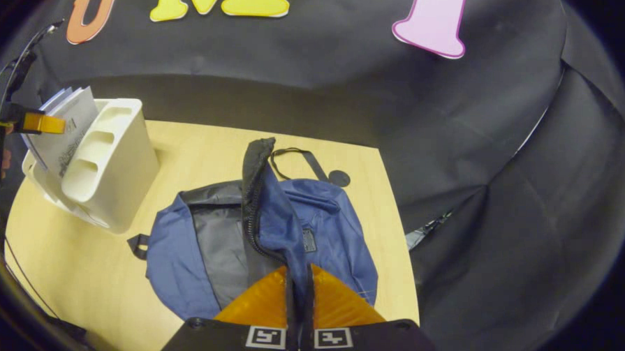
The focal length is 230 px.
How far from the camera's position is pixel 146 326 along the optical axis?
8.71 inches

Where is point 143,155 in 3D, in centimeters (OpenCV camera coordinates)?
(-34.5, -5.2, 37.9)

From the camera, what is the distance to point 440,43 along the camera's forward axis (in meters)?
0.346

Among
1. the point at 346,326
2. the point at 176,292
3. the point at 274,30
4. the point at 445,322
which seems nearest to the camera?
the point at 346,326

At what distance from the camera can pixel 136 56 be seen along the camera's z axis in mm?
383

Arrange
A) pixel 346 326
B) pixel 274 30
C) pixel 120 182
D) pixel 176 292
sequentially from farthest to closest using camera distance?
1. pixel 274 30
2. pixel 120 182
3. pixel 176 292
4. pixel 346 326

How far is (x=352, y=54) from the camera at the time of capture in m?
0.409

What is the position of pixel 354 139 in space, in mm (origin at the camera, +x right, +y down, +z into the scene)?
(121, -117, 646)

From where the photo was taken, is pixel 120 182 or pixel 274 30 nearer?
pixel 120 182

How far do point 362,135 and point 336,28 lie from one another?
1.119ft

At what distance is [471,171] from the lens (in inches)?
22.79

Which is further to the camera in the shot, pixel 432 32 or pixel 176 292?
pixel 432 32

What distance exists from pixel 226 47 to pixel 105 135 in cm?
32.3

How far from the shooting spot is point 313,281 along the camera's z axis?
11.7 centimetres

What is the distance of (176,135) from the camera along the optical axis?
1.823ft

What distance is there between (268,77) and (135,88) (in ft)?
1.307

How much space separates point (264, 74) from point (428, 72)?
36.2 cm

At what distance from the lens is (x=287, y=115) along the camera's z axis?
567 mm

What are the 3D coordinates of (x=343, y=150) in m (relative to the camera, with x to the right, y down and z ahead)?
(0.090, -0.082, 0.643)

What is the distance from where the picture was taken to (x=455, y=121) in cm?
49.9

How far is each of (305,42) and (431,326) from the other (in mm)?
1028

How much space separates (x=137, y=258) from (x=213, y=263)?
0.173 metres

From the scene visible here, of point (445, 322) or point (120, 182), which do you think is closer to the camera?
point (120, 182)
